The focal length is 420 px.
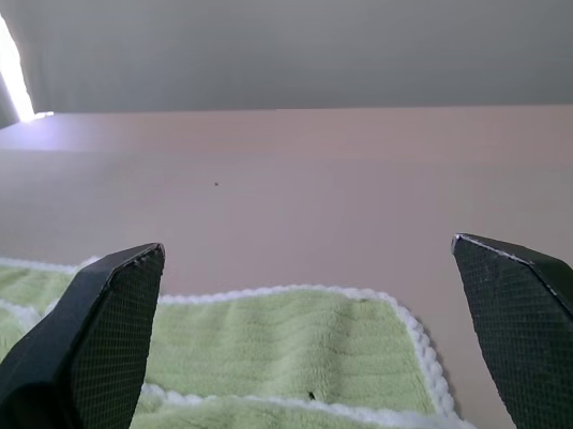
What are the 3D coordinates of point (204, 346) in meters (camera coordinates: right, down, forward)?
(-0.040, 0.064, 0.201)

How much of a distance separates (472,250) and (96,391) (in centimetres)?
7.9

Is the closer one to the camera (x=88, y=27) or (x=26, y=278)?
(x=26, y=278)

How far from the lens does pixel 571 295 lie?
67mm

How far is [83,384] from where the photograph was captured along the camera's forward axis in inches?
2.31

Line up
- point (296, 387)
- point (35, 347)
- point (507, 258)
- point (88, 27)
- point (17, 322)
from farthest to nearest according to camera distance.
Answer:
1. point (88, 27)
2. point (17, 322)
3. point (296, 387)
4. point (507, 258)
5. point (35, 347)

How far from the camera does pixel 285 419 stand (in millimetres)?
150

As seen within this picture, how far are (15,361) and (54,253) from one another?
28.7cm

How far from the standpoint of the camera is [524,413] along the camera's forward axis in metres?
0.074

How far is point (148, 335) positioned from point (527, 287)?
0.243ft

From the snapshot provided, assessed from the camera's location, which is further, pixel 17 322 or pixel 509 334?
pixel 17 322

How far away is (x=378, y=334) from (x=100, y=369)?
0.491 ft

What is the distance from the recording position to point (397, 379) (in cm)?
16.8

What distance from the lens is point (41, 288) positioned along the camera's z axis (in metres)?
0.262

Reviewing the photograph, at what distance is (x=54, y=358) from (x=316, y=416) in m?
0.117

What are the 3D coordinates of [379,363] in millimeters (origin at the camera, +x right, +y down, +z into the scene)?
(39, 63, 177)

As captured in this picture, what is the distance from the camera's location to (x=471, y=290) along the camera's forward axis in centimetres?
9.4

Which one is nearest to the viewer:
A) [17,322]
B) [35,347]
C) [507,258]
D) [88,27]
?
[35,347]

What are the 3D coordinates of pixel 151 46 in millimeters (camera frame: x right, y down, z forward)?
(-265, -329, 826)

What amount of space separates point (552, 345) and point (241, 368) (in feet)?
0.455

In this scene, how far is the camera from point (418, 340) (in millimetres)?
186

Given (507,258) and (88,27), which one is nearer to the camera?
(507,258)

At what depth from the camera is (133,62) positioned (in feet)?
2.777
